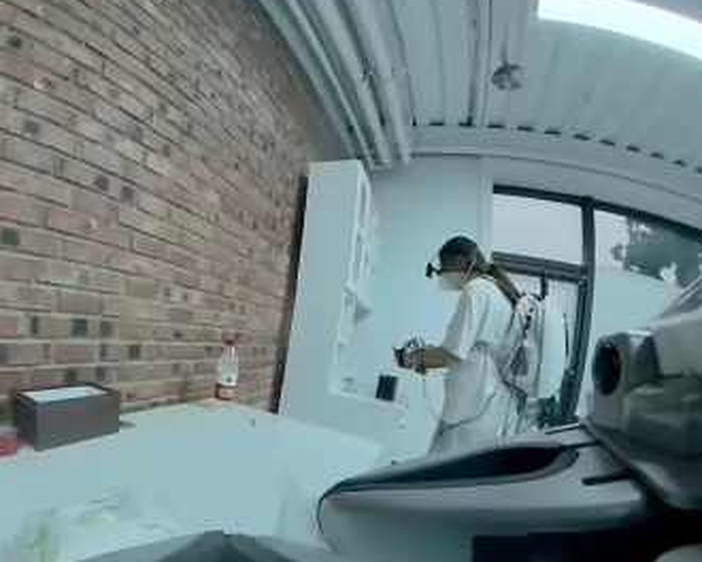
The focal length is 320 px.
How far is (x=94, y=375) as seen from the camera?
560 millimetres

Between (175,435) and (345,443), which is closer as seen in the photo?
(175,435)

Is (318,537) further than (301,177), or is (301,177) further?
(301,177)

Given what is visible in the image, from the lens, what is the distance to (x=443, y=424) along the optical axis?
1325mm

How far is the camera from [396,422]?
4.656 feet

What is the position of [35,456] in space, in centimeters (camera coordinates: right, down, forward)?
(-50.3, 26.8, 29.6)

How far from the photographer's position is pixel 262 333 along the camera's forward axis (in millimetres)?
1393

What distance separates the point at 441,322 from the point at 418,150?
139.8 cm

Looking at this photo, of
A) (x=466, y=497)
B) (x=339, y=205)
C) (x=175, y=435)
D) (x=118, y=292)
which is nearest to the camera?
(x=466, y=497)

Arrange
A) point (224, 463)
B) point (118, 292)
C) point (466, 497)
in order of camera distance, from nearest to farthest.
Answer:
1. point (466, 497)
2. point (224, 463)
3. point (118, 292)

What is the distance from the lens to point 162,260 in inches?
31.51

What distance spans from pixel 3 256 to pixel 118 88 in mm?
515

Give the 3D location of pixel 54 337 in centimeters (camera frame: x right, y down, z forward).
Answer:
(-59.6, 8.1, 46.7)

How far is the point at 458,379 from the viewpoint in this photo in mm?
1309

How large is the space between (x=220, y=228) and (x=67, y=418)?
81.0 cm

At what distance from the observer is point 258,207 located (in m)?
1.327

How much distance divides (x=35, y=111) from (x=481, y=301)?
1431 millimetres

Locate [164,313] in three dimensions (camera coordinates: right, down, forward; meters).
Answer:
(-0.515, 0.073, 0.806)

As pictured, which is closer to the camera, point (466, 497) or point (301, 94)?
point (466, 497)

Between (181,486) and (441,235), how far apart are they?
2.597m

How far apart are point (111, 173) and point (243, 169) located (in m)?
0.616

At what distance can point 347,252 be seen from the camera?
1.589 meters

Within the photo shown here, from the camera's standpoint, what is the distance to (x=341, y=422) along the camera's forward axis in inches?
56.59
